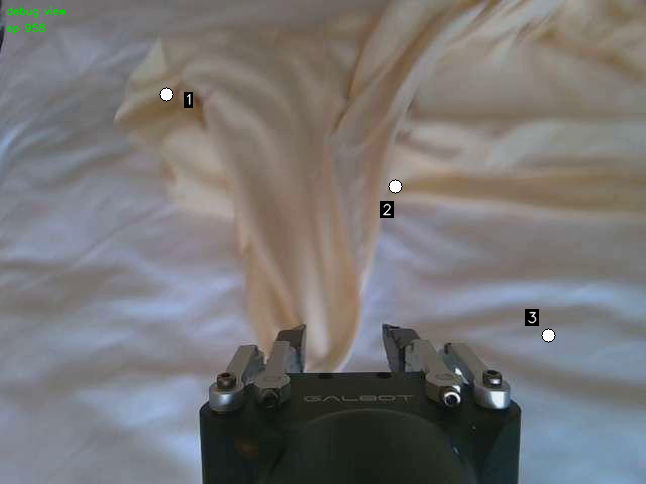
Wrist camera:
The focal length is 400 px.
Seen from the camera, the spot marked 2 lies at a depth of 13 inches.
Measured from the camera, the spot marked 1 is 15 inches away.
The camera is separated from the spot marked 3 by 10 inches.
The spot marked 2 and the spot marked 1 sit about 9 inches from each other.
